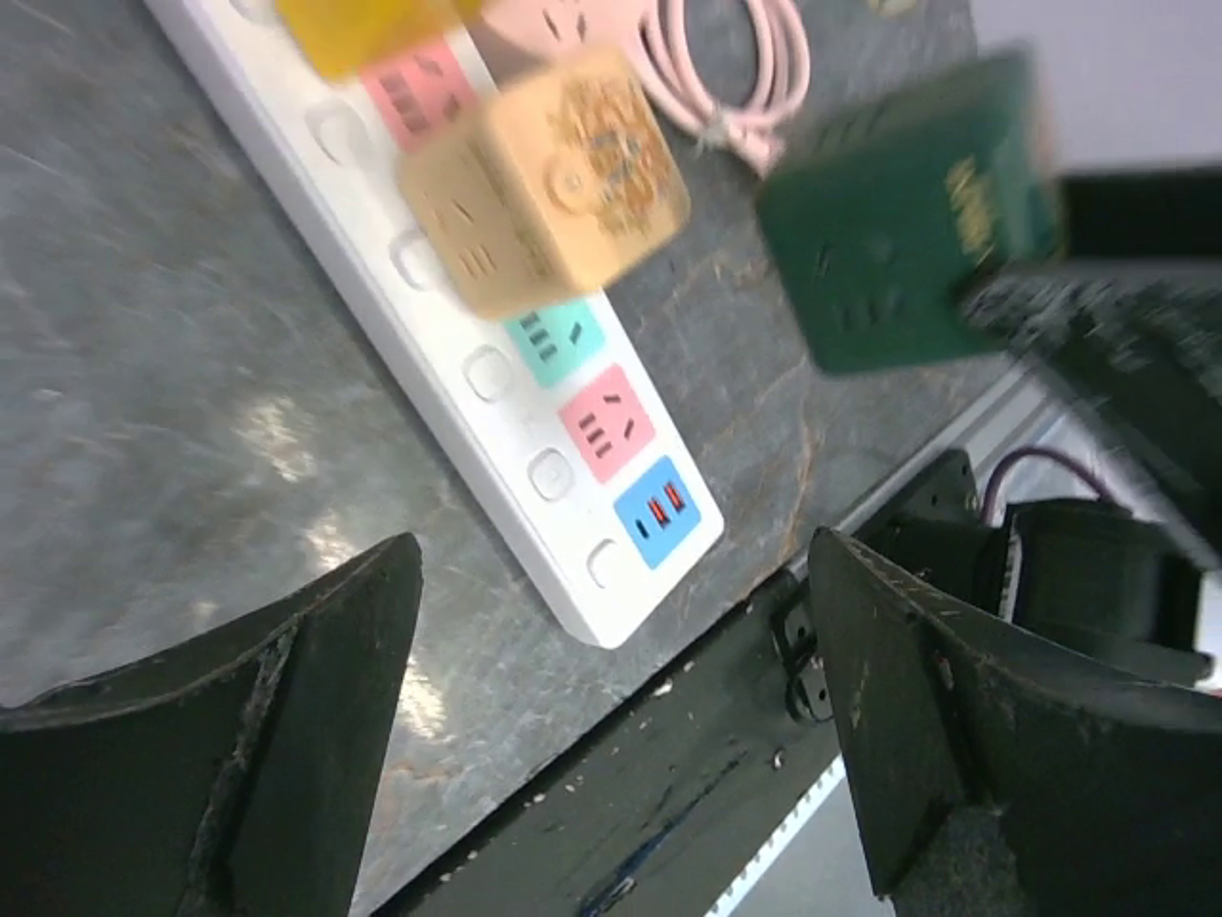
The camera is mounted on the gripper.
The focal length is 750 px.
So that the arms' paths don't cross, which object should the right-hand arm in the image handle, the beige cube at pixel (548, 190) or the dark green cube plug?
the dark green cube plug
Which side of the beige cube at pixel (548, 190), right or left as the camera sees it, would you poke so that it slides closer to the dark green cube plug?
left
